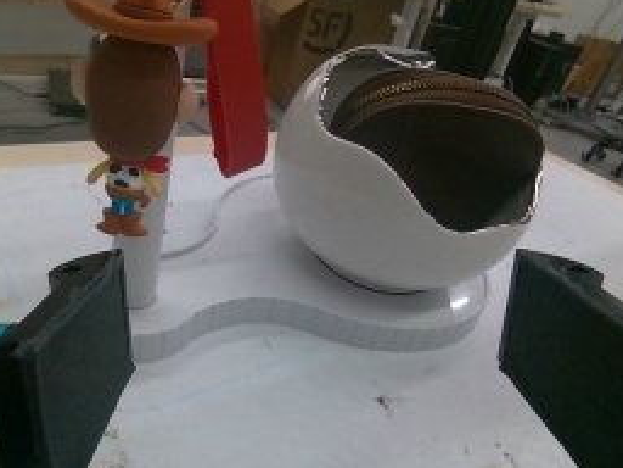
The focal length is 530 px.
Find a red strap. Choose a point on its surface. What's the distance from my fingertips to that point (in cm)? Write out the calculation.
Where the fingertips would meet: at (315, 313), depth: about 11.4 cm
Red strap: at (232, 79), depth: about 18.0 cm
Ahead = object depth - fingertip depth = 18.0 - 11.4 = 6.6 cm
Right of the fingertips: about -2.3 cm
Down from the fingertips: about -7.5 cm
Total distance = sqrt(ahead^2 + right^2 + down^2) = sqrt(6.6^2 + (-2.3)^2 + (-7.5)^2) = 10.3 cm
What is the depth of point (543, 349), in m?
0.093
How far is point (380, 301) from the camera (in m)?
0.273
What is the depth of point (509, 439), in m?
0.231
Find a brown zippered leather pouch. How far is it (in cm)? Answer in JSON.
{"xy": [436, 137], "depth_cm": 23.8}
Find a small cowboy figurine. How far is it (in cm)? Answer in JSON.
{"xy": [130, 101], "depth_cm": 14.5}
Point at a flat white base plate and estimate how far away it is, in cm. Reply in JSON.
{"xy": [327, 325], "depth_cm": 25.8}
